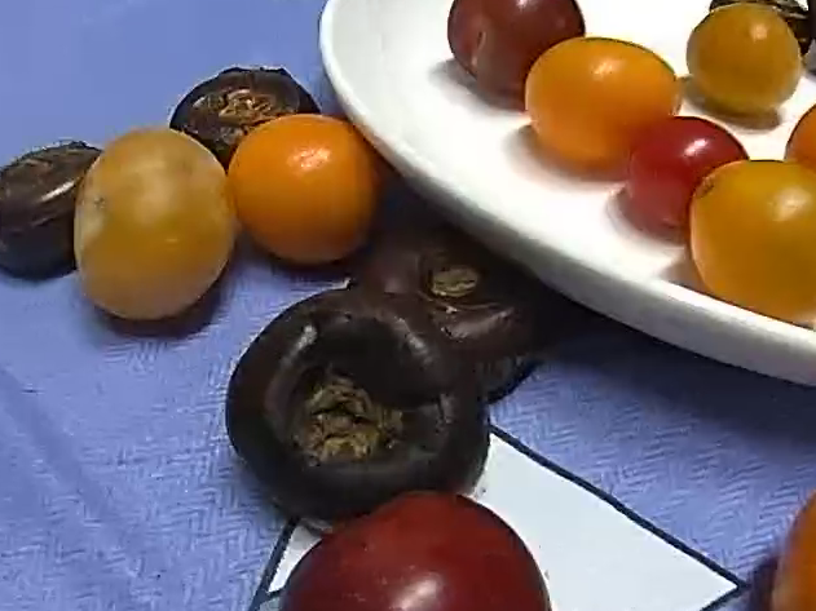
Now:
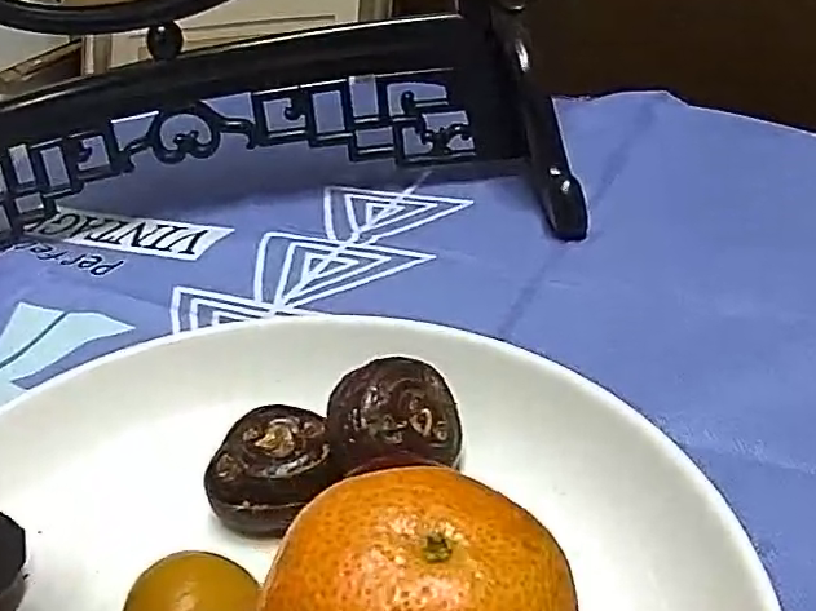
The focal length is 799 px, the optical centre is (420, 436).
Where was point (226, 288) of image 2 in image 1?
out of view
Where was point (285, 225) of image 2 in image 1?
out of view
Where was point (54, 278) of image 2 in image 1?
out of view
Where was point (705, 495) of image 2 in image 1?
out of view
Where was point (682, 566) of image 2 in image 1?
out of view
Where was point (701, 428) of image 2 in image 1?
out of view
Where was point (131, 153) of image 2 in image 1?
out of view
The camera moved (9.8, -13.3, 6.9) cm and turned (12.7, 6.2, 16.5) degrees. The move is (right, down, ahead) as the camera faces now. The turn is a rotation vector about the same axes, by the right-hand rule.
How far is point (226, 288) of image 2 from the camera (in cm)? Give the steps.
In image 1: out of view, so can't triangulate
Estimated depth ≈ 34.9 cm
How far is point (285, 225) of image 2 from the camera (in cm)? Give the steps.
In image 1: out of view, so can't triangulate
Estimated depth ≈ 39.3 cm
